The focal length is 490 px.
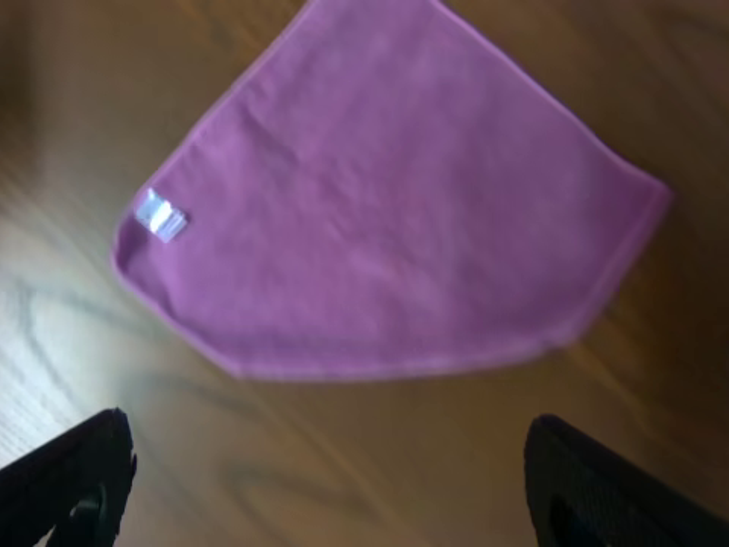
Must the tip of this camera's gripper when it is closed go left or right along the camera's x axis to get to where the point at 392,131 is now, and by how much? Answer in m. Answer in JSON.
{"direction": "right", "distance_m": 0.027}

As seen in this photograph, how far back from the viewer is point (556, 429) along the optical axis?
0.088 metres

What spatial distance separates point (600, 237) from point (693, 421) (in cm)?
16.4

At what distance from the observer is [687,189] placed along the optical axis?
39.7cm

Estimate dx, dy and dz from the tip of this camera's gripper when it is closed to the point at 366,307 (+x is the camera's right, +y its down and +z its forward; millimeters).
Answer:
(9, -10, 259)

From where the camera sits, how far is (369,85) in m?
0.349

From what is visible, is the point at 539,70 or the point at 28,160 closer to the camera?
the point at 28,160

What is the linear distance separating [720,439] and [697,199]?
0.622 feet

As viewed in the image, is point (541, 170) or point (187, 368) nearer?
point (187, 368)

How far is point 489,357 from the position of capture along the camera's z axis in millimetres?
373

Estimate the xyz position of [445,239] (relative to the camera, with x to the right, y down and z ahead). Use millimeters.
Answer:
(58, -25, 363)

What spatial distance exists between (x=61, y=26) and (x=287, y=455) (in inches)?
13.12

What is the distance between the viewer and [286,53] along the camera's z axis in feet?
1.111

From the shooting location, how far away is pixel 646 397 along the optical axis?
1.302ft

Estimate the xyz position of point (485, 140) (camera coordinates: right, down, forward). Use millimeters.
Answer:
(87, -97, 367)

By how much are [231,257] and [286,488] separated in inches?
6.69

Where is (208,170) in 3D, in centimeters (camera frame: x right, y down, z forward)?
(-10.7, -7.0, 33.1)

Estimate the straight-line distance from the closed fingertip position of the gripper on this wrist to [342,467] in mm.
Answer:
283

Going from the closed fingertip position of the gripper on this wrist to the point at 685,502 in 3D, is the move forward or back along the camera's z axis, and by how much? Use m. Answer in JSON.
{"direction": "back", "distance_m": 0.028}

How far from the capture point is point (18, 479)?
0.062 meters

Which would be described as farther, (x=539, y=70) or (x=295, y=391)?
(x=539, y=70)

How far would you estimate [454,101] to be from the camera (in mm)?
361

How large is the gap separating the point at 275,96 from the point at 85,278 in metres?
0.181

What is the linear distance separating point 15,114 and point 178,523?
30.2 cm

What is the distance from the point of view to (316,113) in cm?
34.3
